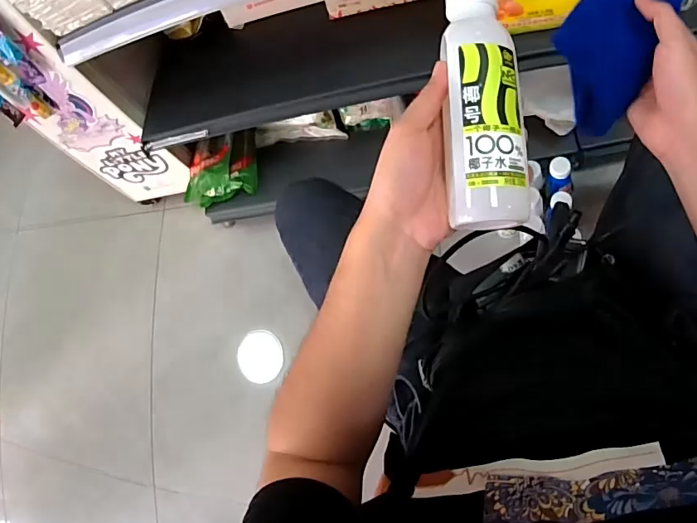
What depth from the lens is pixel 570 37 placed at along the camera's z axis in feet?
1.197

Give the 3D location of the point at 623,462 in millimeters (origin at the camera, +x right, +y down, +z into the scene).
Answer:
(143, 120, 238)

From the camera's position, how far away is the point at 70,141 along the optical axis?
1.053 meters

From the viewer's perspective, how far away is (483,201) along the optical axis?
0.318 metres

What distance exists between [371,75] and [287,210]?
0.442 meters

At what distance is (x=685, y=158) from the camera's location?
0.293m

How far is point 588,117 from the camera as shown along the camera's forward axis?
37.8 cm

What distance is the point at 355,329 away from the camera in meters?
0.367

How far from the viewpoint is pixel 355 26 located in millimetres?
940

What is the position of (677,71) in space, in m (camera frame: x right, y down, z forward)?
(0.223, -0.122, 0.276)

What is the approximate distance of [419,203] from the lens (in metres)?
0.339

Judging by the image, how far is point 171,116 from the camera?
1156mm

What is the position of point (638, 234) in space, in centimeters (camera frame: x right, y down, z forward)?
(33.0, -1.9, 51.8)
